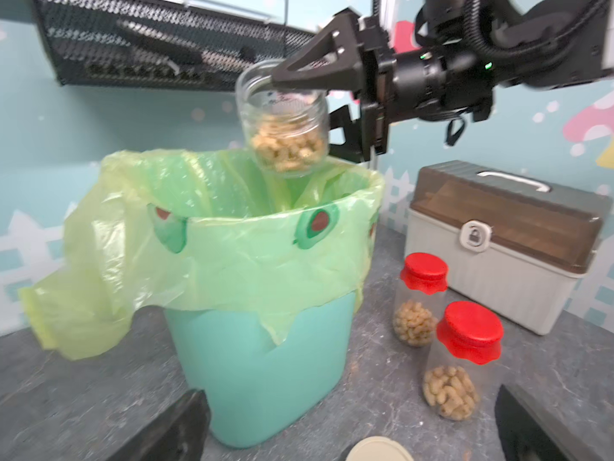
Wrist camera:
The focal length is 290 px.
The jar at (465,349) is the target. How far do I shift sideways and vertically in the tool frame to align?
right: 12.8cm, down: 14.8cm
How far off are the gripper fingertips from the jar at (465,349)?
roughly 25.8cm
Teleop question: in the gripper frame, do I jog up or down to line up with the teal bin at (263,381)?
down
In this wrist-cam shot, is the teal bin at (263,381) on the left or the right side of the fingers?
left
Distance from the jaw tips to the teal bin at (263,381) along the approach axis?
roughly 12.2cm
